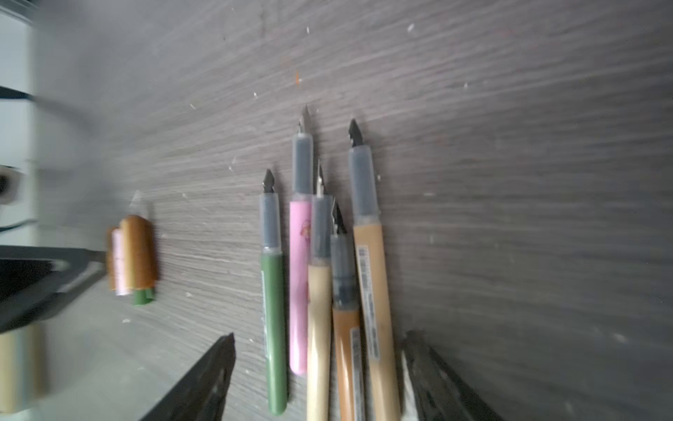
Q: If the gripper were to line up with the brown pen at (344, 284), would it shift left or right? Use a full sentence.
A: The brown pen at (344, 284) lies to the gripper's right.
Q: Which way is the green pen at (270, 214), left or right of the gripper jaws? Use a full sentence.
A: The green pen at (270, 214) is positioned to the gripper's left.
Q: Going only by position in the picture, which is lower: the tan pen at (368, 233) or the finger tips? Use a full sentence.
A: The finger tips are lower in the picture.
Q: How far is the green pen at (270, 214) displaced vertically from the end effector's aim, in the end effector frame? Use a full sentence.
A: On the wrist cam picture, the green pen at (270, 214) is away from where the fingers aim, vertically, by 0.029 metres up.
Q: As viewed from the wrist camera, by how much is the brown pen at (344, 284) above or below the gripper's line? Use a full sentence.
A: According to the wrist camera, the brown pen at (344, 284) sits relative to the claw's center line at 0.017 metres up.
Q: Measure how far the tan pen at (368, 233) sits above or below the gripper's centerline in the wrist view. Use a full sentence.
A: The gripper-frame vertical offset from the gripper line to the tan pen at (368, 233) comes out to 0.038 metres up.
